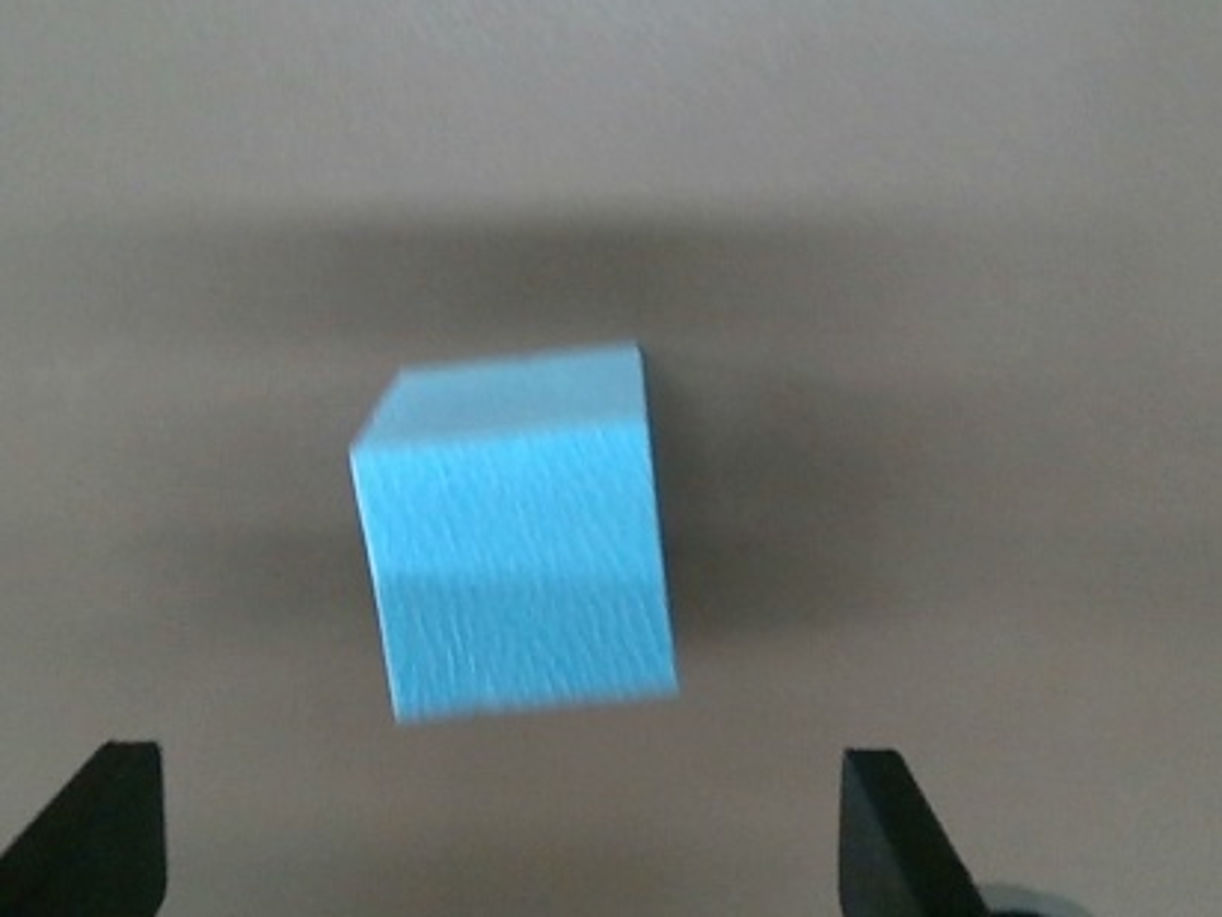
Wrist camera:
Question: Does the unheld blue block surpass 8 centimetres in width? Answer in JSON.
Answer: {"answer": false}

